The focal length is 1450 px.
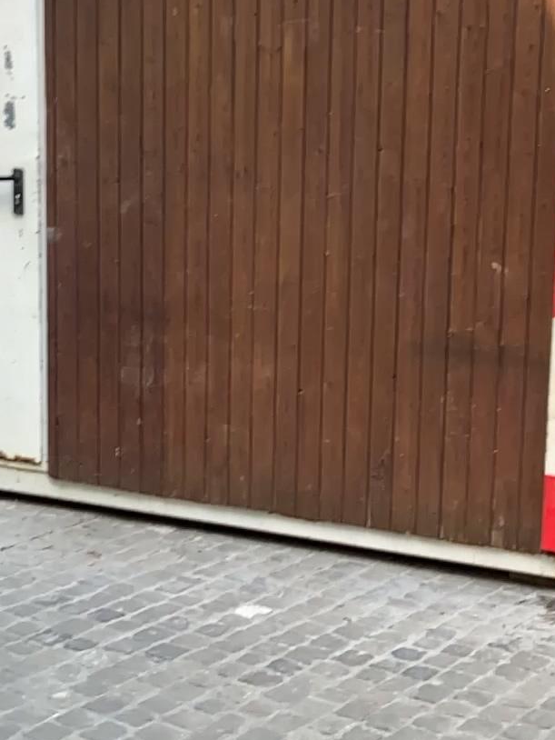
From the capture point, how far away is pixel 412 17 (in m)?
4.49

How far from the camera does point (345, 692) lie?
3.79 metres

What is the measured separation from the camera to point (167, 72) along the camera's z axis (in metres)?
4.91

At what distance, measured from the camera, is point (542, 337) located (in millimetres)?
4451

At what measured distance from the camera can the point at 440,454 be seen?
4698 mm

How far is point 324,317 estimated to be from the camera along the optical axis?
4.80 meters

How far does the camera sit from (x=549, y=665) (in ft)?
13.0

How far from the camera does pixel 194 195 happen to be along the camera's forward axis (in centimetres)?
494

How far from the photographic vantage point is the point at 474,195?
4.49 metres
